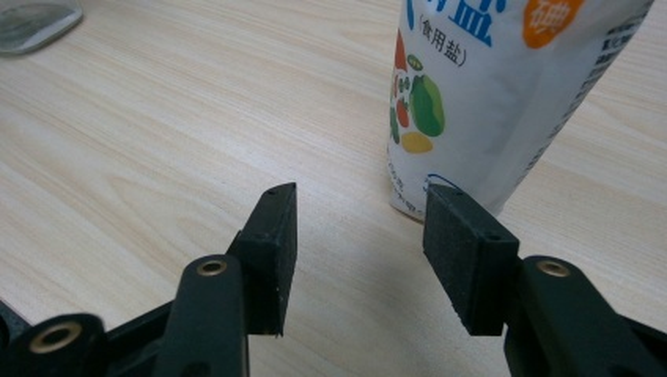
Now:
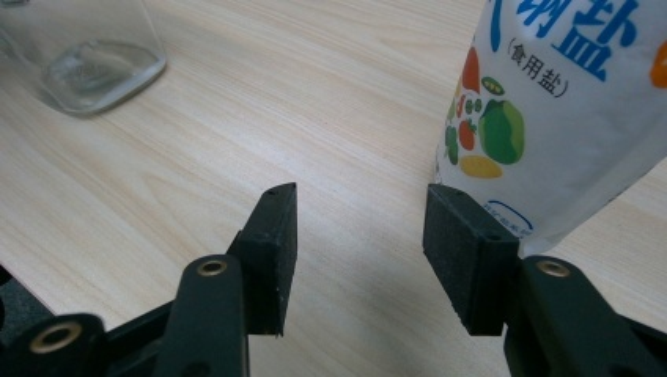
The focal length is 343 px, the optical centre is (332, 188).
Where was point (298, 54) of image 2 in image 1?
[260, 51]
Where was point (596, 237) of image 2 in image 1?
[549, 208]
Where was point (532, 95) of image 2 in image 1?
[442, 66]
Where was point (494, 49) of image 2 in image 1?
[411, 27]
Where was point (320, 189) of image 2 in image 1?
[281, 179]
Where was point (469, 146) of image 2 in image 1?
[405, 124]
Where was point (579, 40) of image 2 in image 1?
[467, 10]
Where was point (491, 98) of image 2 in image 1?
[415, 74]
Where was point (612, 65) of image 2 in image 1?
[494, 30]
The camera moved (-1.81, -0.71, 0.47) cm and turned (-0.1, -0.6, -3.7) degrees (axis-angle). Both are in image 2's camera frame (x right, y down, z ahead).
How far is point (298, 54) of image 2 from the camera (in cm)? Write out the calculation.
Same point in image 1: (260, 51)
Lens distortion: small
Without the rotation = (260, 51) rotated by (0.1, 0.6, 3.7) degrees = (273, 46)
Disparity in x = 273 - 298 = -25 px
Pixels from centre = 273 - 332 = -59 px
Depth = (focal length × move right - pixels from centre × move ahead) / disparity = (343 × (-1.81) - (-59) × 0.47) / (-25) = (-620.83 - (-27.73)) / (-25) = -593.1 / (-25) = 23.7 cm
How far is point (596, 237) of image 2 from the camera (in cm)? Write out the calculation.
Same point in image 1: (549, 208)
Lens distortion: small
Without the rotation = (549, 208) rotated by (0.1, 0.6, 3.7) degrees = (552, 222)
Disparity in x = 552 - 596 = -44 px
Pixels from centre = 552 - 332 = 220 px
Depth = (focal length × move right - pixels from centre × move ahead) / disparity = (343 × (-1.81) - 220 × 0.47) / (-44) = (-620.83 - 103.4) / (-44) = -724.23 / (-44) = 16.5 cm
